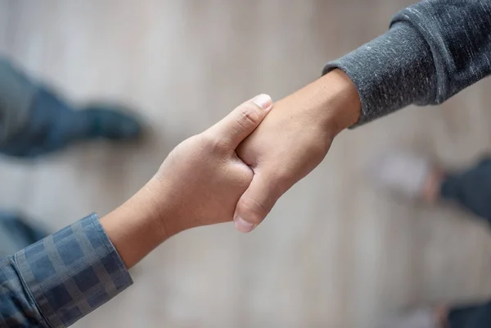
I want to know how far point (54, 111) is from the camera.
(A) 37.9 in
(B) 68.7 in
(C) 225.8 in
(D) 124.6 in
A
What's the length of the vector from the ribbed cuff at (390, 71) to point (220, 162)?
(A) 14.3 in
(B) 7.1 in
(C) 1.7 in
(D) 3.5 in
B
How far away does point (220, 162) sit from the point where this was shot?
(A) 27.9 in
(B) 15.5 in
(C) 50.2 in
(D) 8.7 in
A
